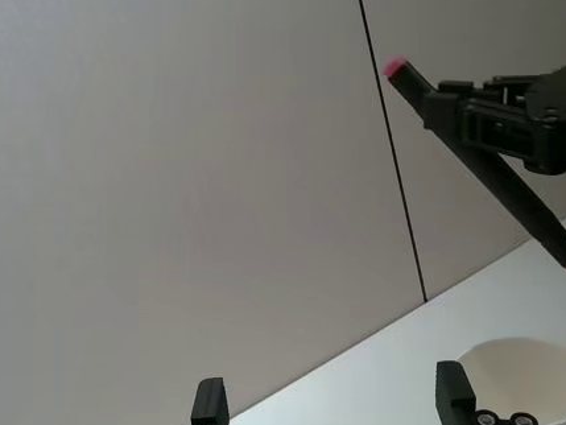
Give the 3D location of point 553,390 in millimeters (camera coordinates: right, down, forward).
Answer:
(182, 119, 338)

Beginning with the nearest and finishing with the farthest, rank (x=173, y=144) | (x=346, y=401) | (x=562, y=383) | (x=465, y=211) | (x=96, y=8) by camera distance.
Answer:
(x=562, y=383) → (x=96, y=8) → (x=173, y=144) → (x=346, y=401) → (x=465, y=211)

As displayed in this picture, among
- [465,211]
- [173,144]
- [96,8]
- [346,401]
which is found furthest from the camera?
[465,211]

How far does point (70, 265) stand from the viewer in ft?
1.446

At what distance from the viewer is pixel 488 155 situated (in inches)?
10.31

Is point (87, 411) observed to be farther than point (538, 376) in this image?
Yes

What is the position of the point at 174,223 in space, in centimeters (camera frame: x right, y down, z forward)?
(-9.7, 1.0, 47.5)

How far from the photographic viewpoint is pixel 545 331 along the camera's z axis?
0.517m

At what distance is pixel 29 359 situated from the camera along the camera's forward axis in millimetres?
439

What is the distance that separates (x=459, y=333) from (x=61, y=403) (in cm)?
39.9

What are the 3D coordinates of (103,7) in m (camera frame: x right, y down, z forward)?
(-0.142, -0.163, 0.418)

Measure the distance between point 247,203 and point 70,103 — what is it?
0.177 meters

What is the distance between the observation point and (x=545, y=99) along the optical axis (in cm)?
23.3

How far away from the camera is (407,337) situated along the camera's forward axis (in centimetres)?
57.5

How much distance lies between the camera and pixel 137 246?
1.522 feet

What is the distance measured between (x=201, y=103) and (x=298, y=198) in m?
0.135

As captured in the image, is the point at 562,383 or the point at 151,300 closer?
the point at 562,383

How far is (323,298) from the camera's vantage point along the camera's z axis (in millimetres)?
563

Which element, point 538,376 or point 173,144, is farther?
point 173,144

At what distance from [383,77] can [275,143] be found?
0.470 feet

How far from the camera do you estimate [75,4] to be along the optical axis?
409 millimetres

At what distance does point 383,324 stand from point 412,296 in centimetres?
5.0

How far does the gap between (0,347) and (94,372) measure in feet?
0.260
